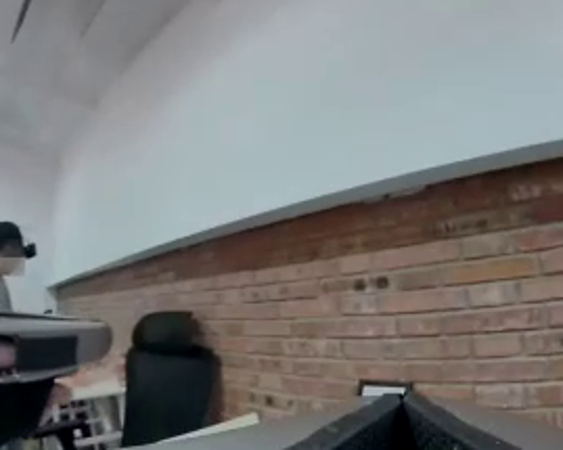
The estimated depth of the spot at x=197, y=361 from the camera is 1215 mm.
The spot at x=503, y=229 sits 574 mm from the camera.
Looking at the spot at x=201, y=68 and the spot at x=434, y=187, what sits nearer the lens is the spot at x=434, y=187.
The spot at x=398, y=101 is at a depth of 674 mm.
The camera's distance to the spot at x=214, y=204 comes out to 1137 mm.
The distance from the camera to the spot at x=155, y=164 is 1583 mm.
